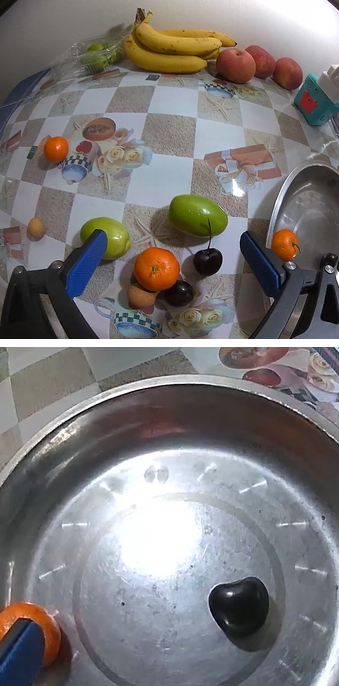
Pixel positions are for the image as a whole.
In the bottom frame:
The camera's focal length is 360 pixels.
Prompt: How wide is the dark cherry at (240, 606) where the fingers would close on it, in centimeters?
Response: Approximately 2.7 cm

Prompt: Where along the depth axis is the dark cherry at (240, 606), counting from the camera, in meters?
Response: Approximately 0.155 m

